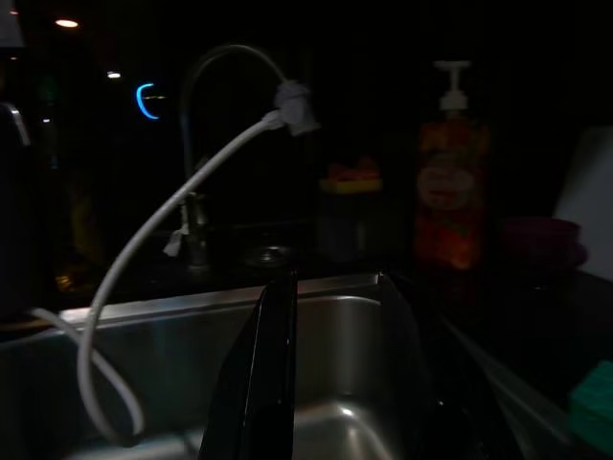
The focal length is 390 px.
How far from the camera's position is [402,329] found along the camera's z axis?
0.286 ft

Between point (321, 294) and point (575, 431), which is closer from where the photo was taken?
point (575, 431)

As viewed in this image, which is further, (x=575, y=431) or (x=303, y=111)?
(x=303, y=111)

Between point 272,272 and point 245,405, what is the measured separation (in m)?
0.467

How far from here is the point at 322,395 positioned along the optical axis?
0.512 meters

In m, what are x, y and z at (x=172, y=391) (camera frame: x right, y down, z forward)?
(-0.165, 0.203, 0.471)

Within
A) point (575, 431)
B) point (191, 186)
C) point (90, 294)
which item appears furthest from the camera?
point (90, 294)

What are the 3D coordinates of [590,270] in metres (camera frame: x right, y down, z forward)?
(0.358, 0.057, 0.484)

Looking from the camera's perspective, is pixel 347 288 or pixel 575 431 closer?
pixel 575 431

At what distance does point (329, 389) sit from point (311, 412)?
0.037m

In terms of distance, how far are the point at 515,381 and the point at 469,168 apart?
0.860 ft

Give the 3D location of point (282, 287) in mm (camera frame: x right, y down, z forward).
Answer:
(-6, 15, 96)

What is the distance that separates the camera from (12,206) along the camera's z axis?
0.418m

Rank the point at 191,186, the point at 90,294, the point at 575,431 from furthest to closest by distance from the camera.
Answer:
the point at 90,294
the point at 191,186
the point at 575,431

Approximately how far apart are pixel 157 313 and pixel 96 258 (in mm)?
116

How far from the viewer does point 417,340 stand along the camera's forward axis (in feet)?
0.257

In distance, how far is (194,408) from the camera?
48.0 cm

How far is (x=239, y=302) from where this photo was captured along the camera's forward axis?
48.0cm

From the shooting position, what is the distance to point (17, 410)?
418 millimetres

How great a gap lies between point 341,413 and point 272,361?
48.5cm

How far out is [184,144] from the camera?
49.8 centimetres

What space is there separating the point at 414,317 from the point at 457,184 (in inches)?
17.24

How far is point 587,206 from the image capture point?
497mm
